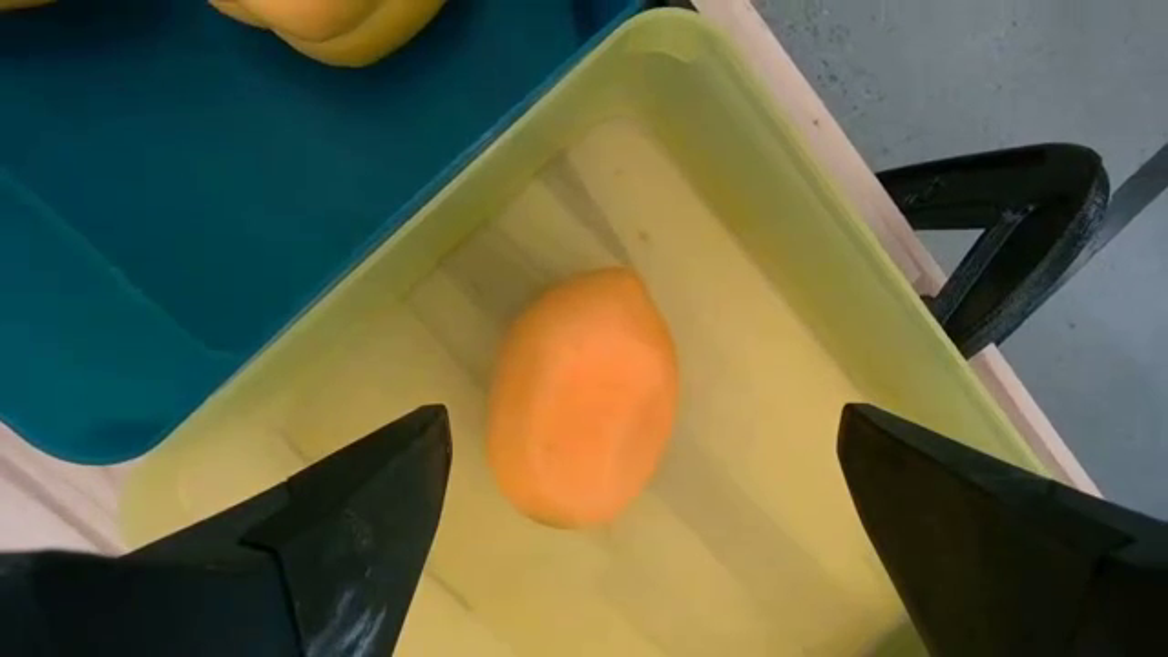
1. width of the orange at pixel (581, 396) more than 2 cm? Write 1 for yes and 0 for no.
1
2. The orange at pixel (581, 396) remains still. In the picture, must the yellow tray at pixel (813, 274) travel down or up to get to it?
down
3. Which horizontal direction in the frame leads the orange at pixel (581, 396) to the yellow tray at pixel (813, 274)?
right
